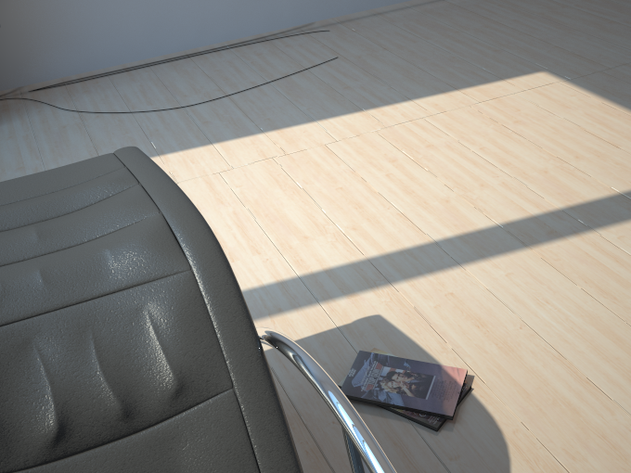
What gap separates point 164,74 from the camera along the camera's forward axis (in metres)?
4.66

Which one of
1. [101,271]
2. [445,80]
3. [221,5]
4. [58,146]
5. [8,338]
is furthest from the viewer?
[221,5]

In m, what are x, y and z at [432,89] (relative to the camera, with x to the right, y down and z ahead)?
(0.58, -0.73, 4.11)

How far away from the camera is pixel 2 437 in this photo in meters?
1.46

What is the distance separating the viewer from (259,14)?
4959mm

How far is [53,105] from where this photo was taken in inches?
173

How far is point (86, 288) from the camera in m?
1.64

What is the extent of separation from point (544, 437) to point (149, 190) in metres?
1.15

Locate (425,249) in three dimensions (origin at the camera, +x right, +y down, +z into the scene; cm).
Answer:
(38, 4, 288)

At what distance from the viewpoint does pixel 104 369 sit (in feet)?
5.07

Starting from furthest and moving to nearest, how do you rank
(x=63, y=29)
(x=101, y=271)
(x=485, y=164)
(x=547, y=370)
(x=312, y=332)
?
(x=63, y=29)
(x=485, y=164)
(x=312, y=332)
(x=547, y=370)
(x=101, y=271)

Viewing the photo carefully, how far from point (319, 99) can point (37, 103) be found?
158cm

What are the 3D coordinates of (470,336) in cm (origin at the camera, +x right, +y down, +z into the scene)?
(46, 29, 246)

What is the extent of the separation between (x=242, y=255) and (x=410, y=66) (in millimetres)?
1937

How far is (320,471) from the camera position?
6.76 feet

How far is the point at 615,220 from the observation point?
2.94m

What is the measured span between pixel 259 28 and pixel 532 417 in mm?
3450

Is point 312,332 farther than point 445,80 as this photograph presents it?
No

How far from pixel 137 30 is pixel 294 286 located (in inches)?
101

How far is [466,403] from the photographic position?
7.30ft

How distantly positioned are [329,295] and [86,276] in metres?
1.16

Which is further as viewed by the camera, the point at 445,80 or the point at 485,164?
the point at 445,80

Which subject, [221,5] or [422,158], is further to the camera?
[221,5]
